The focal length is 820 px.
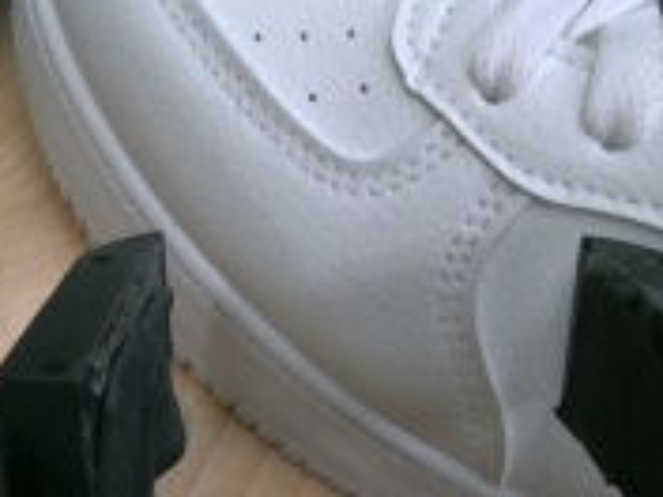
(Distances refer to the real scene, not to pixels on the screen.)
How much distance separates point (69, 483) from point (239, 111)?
65 millimetres

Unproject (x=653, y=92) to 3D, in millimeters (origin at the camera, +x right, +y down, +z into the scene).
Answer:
(40, -20, 105)

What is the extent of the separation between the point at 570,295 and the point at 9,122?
115 mm

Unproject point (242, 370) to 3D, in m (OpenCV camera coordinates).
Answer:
(-0.015, 0.021, 0.138)

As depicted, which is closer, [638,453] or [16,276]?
[638,453]

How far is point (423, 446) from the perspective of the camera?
12.7cm

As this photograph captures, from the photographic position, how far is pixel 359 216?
116 mm

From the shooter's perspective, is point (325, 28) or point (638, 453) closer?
point (638, 453)

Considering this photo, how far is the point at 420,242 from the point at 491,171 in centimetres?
1.4

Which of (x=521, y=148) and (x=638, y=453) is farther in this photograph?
(x=521, y=148)

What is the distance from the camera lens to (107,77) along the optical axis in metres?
0.13

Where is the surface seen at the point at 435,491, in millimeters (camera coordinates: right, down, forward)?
(17, 40, 133)

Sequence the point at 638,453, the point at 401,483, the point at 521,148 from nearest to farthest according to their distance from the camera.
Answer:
the point at 638,453, the point at 521,148, the point at 401,483

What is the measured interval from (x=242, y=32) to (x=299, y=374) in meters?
0.05

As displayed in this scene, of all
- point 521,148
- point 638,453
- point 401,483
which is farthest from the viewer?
point 401,483

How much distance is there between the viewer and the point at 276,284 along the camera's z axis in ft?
0.40

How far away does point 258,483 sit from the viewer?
145 millimetres

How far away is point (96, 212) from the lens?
5.68 inches

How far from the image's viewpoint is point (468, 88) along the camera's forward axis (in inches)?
4.41

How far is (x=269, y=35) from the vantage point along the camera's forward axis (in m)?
0.12

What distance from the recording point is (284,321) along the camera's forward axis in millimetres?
126

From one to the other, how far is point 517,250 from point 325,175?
0.03 metres

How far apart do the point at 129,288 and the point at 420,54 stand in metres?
0.05
